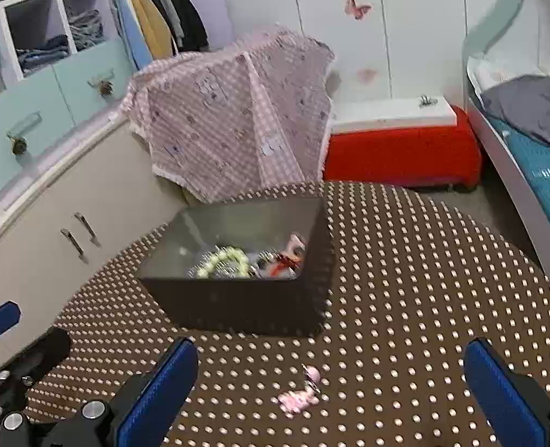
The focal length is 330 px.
Which is closer to where the photo was taken from, the surface at (79, 157) or the surface at (340, 227)?
(A) the surface at (340, 227)
(B) the surface at (79, 157)
Answer: (A)
Quick one: depth of the surface at (402, 336)?
(A) 8.6 in
(B) 46.2 in
(C) 26.3 in
(D) 15.0 in
Answer: (A)
distance from camera to the surface at (257, 103)?
(A) 22.8 in
(B) 36.9 in
Answer: (B)
what depth is the surface at (518, 359) at
(A) 6.6 in
(B) 3.3 in
Answer: (A)
The surface at (257, 103) and the surface at (79, 157): distance?
(A) 14.6 in
(B) 21.8 in
(C) 32.4 in
Answer: (B)
For the surface at (152, 156) and the surface at (220, 75), how much farther from the camera is the first?
(A) 0.8 in
(B) 3.5 in
(C) 1.7 in
(D) 7.0 in
Answer: (D)
